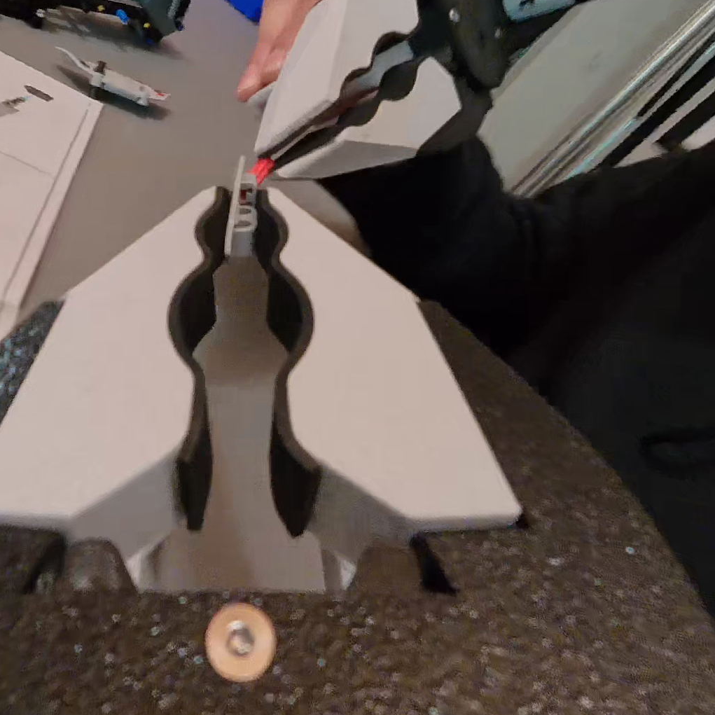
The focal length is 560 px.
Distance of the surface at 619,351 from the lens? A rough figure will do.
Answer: 13 inches
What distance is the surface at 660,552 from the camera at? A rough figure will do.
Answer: 3 inches
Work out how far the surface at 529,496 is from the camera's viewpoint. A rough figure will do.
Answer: 3 inches
